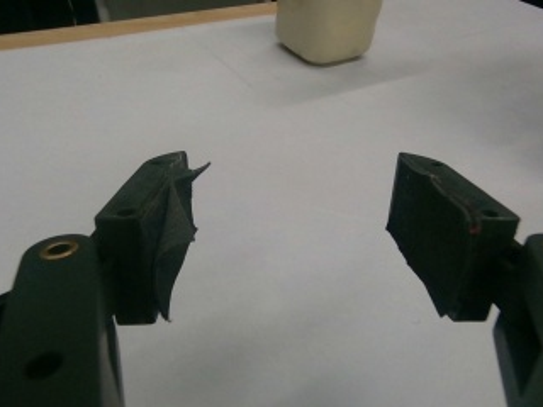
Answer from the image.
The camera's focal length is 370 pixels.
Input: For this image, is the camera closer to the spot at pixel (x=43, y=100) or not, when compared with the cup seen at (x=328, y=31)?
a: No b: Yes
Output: b
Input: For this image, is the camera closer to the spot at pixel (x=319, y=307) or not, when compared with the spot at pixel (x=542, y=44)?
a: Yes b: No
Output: a
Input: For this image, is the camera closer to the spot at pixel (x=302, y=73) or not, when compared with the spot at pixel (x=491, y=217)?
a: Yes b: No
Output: b
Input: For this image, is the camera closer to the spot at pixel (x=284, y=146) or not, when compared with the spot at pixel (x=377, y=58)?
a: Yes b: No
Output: a
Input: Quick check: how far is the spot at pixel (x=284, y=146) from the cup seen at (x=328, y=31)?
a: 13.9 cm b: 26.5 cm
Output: a
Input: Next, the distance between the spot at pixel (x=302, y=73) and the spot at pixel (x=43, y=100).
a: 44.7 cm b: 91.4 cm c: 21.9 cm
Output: c
